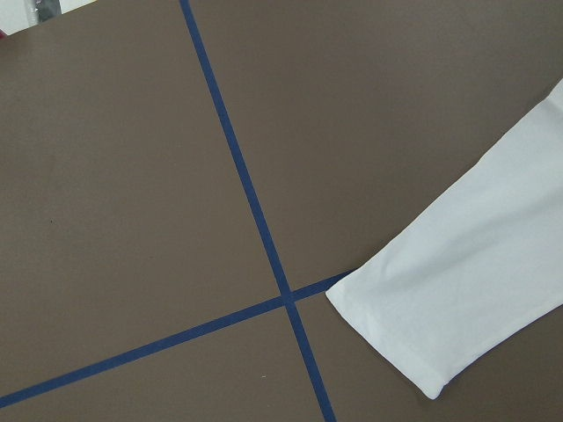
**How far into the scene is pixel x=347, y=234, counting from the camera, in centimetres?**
roughly 40.3 cm

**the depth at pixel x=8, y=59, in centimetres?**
roughly 47.5 cm

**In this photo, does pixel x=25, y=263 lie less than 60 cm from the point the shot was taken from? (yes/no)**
yes

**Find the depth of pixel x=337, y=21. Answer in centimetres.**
roughly 44.9 cm

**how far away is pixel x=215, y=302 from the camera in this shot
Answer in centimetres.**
roughly 40.1 cm

